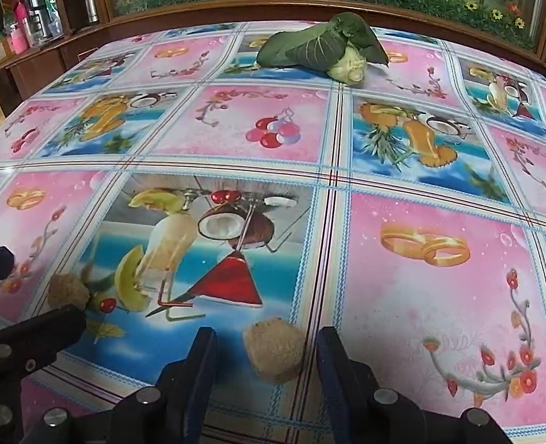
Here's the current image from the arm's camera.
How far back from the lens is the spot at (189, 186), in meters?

0.191 meters

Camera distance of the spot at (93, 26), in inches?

41.8 inches

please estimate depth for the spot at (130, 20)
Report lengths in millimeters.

1027 millimeters

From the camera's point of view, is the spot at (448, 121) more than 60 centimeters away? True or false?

False

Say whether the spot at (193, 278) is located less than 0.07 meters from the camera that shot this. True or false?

False

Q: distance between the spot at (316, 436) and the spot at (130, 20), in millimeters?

1446 millimeters

